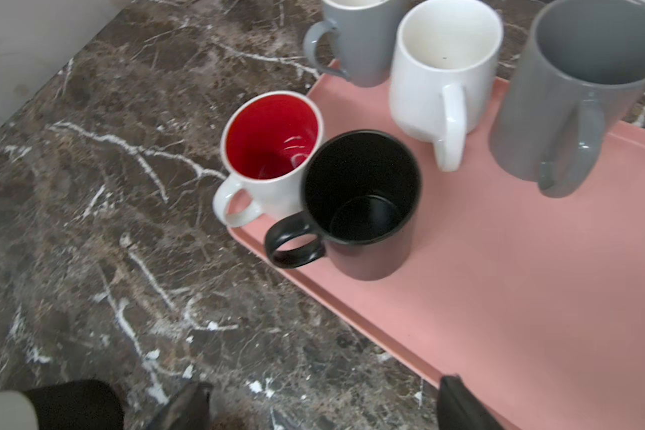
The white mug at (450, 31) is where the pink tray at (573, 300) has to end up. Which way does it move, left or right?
left

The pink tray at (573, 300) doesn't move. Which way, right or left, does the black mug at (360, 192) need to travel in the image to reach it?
right

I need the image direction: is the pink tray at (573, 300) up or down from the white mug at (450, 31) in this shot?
down

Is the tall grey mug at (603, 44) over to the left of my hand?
no

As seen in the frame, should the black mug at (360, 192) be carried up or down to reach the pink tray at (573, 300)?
down

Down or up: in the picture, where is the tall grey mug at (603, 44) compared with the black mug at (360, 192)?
up

